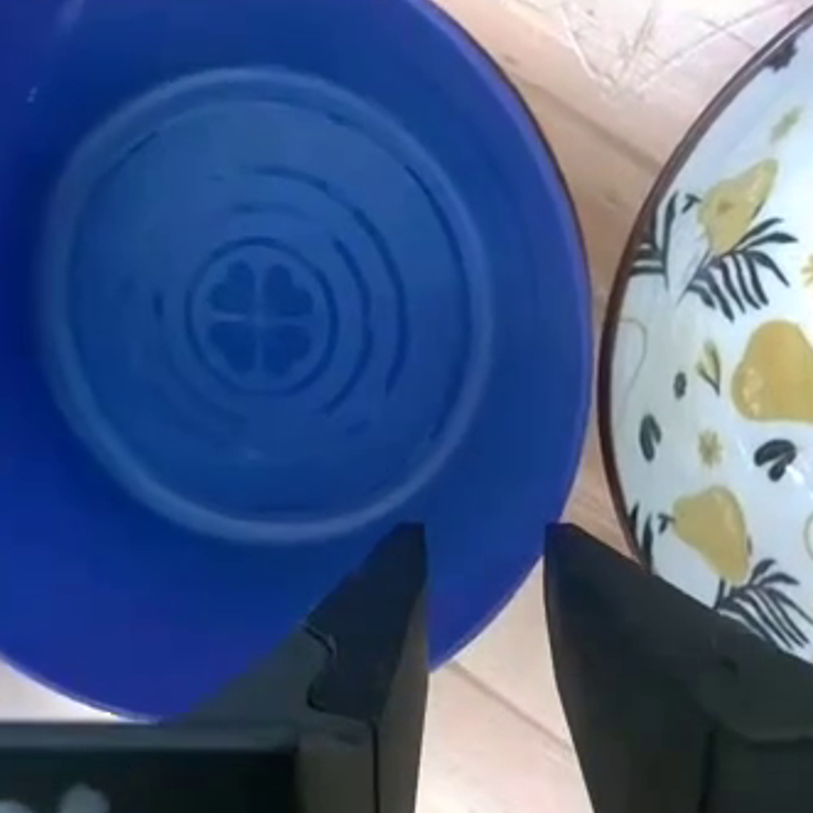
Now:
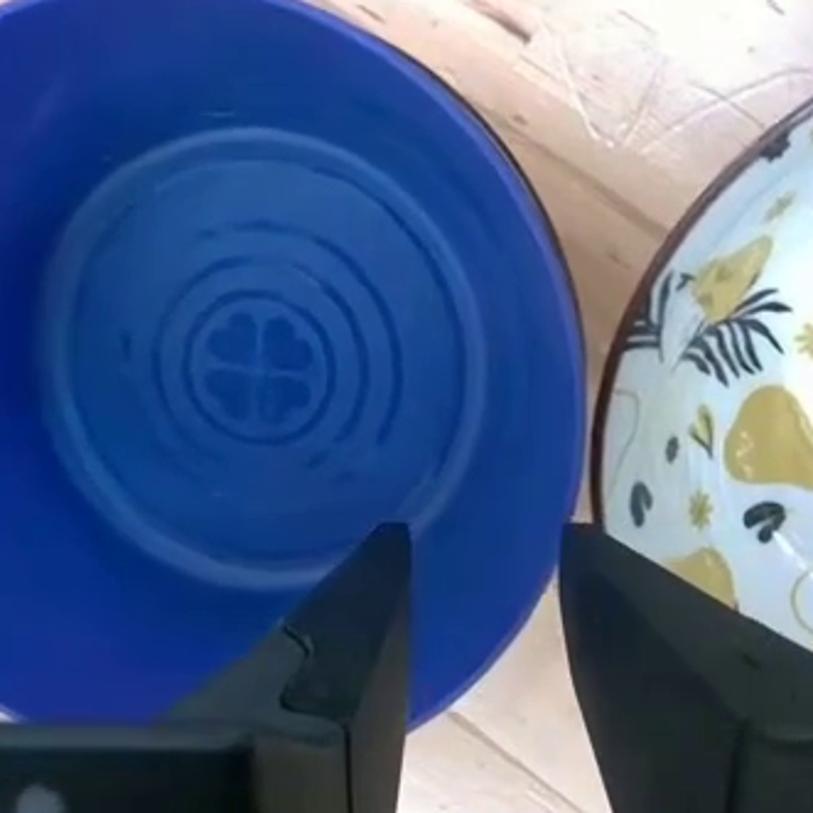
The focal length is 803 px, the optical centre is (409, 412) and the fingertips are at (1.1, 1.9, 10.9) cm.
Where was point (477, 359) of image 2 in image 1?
[478, 299]
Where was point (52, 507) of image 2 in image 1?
[52, 473]
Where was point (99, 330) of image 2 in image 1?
[100, 285]
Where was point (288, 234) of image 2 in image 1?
[288, 178]
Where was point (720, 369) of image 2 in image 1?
[726, 303]
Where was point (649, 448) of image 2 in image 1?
[657, 382]
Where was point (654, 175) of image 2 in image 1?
[652, 112]
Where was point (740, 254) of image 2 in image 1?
[744, 178]
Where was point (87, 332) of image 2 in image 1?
[87, 288]
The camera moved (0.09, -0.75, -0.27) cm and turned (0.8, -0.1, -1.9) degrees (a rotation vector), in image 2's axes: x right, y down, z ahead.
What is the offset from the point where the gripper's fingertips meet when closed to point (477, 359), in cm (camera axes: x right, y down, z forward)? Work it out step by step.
Match in image 1: (478, 299)
Lens distortion: small
With the camera's turn undone = (478, 299) rotated by (-0.8, 0.1, 1.9) degrees = (483, 313)
Parallax in y = 313 - 359 = -46 px
Pixels from centre = 313 - 412 = -99 px
Depth = (focal length * move down - pixels from centre * move ahead) / parallax = (803 * (-0.75) - (-99) * (-0.27)) / (-46) = (-602.25 - 26.73) / (-46) = -628.98 / (-46) = 13.7 cm
Right of the camera = (x - centre x) * depth / focal length = (477 - 409) * 13.7 / 803 = 1.2 cm
Down from the camera = (y - centre y) * depth / focal length = (359 - 412) * 13.7 / 803 = -0.9 cm
From the fingertips = (right, down, depth) - fingertips = (1.2, -0.9, 13.7) - (1.1, 1.9, 10.9) = (0.1, -2.8, 2.8) cm
Between the fingers? no
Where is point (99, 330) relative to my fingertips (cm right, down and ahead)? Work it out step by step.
Match in image 1: (100, 285)
Lens distortion: small
With the camera's turn undone = (100, 285) rotated by (-0.8, 0.1, 1.9) degrees = (106, 286)
Parallax in y = 286 - 330 = -44 px
Pixels from centre = 286 - 412 = -126 px
Depth = (focal length * move down - pixels from centre * move ahead) / parallax = (803 * (-0.75) - (-126) * (-0.27)) / (-44) = (-602.25 - 34.02) / (-44) = -636.27 / (-44) = 14.5 cm
Right of the camera = (x - centre x) * depth / focal length = (99 - 409) * 14.5 / 803 = -5.6 cm
Down from the camera = (y - centre y) * depth / focal length = (330 - 412) * 14.5 / 803 = -1.5 cm
From the fingertips = (right, down, depth) - fingertips = (-5.6, -1.5, 14.5) - (1.1, 1.9, 10.9) = (-6.7, -3.4, 3.6) cm
Between the fingers? no
